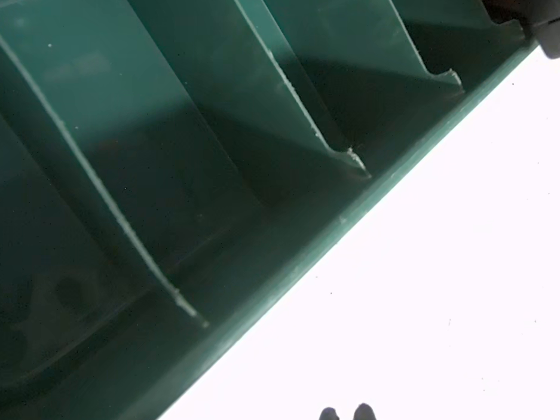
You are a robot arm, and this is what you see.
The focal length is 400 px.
I'm wondering how far the spot at pixel <467, 132> is from the spot at pixel <216, 101>. In m, please. Tell me briefly. ~0.186 metres
Of the spot at pixel <467, 132> and the spot at pixel <375, 324>, which sits deeper in the scene? Answer in a sentence. The spot at pixel <467, 132>, it's more distant.
Tell me how much more distant the spot at pixel <499, 196> is than the spot at pixel <216, 101>. In m, please. Answer in a sentence. The spot at pixel <499, 196> is 0.110 metres farther back.
Give me the depth of the spot at pixel <95, 101>. In m, please. Tell me briefly. 0.156 metres from the camera.
